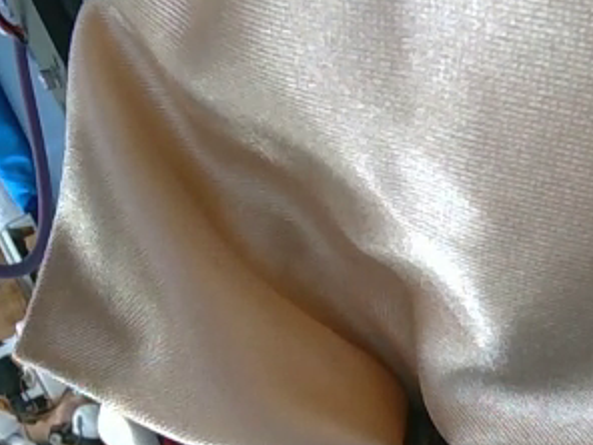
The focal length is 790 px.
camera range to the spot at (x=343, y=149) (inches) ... 3.9
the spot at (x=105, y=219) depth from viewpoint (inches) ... 4.3
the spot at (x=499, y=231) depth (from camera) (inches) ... 3.3
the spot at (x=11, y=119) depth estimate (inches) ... 31.5
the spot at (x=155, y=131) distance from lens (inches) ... 4.5
